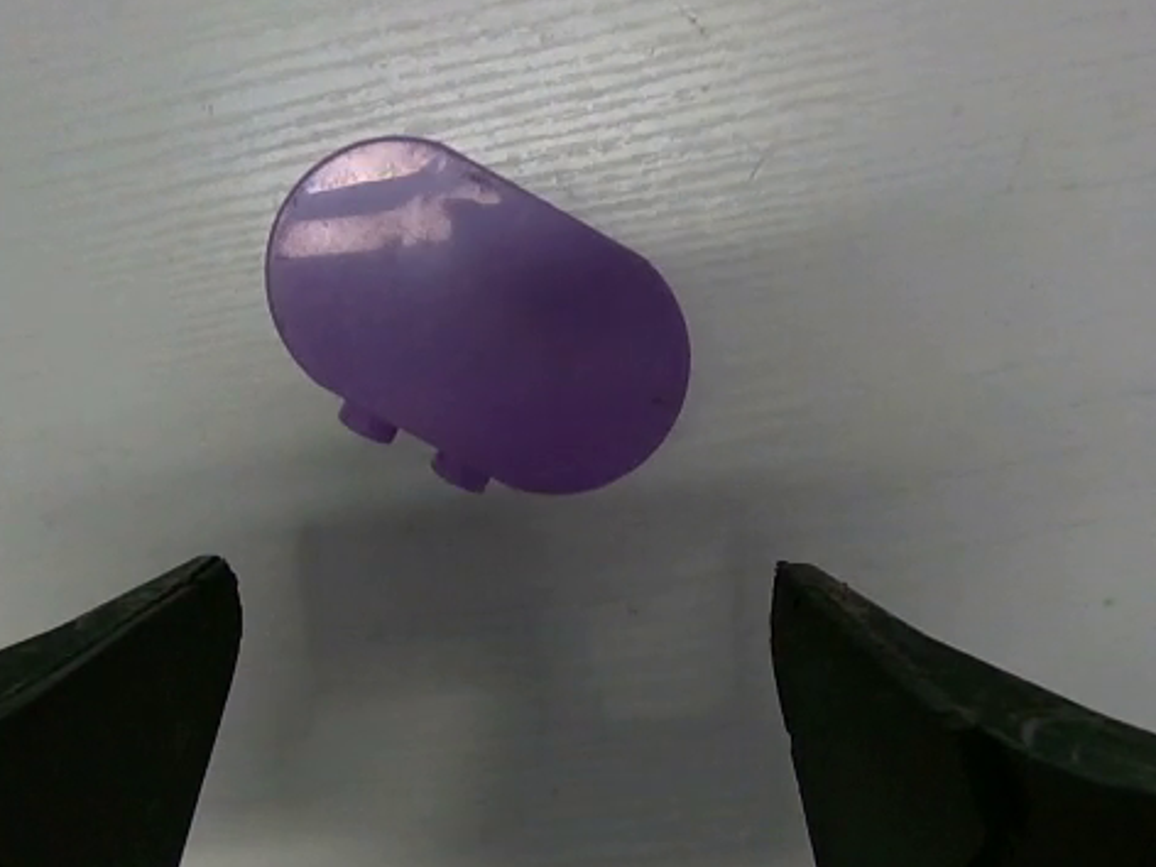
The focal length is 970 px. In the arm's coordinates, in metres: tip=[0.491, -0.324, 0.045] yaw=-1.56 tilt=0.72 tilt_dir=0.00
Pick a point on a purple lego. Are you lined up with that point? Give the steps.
Purple lego: at (481, 324)
Spot straight below the gripper: (506, 541)
Offset right in the image ≈ -0.003 m
Offset up in the image ≈ 0.040 m
Image right, in the arm's axes = (cos(yaw), sin(yaw)) = (cos(-1.56), sin(-1.56)) = (0.011, -1.000)
Image up, in the arm's axes = (-sin(yaw), cos(yaw)) = (1.000, 0.011)
Move = offset right × image right + offset up × image up = -0.003 × (0.011, -1.000) + 0.040 × (1.000, 0.011) = (0.040, 0.003) m
New position = tip + move = (0.491, -0.324) + (0.040, 0.003) = (0.531, -0.321) m
Length of the move = √(0.040² + 0.003²) = 0.040 m
Lined up (within 0.02 m)? 0.040 ≥ 0.02, so no
